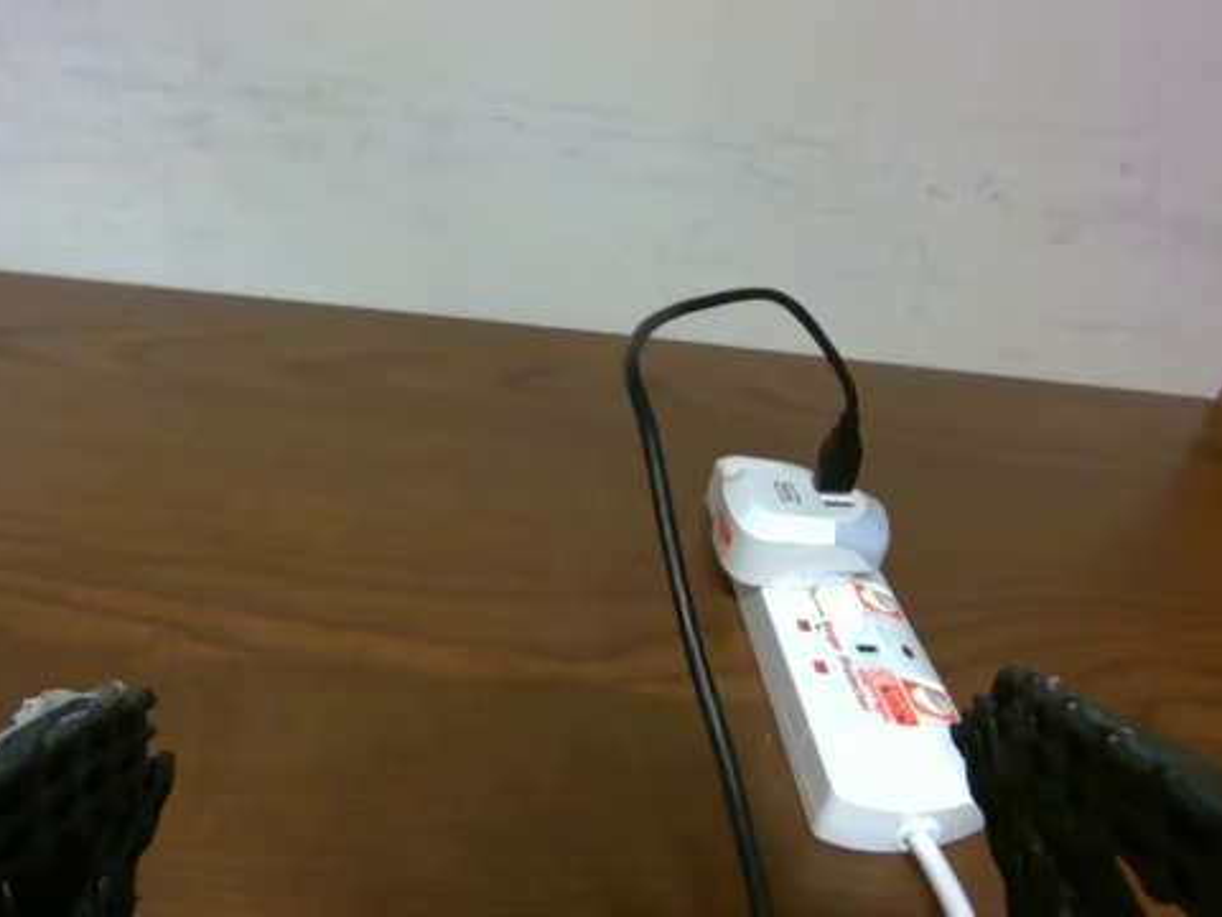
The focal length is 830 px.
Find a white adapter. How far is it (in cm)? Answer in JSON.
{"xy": [800, 538], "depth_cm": 34.5}
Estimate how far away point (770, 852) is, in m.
0.27
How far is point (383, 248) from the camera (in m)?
0.60
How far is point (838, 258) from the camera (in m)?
0.61
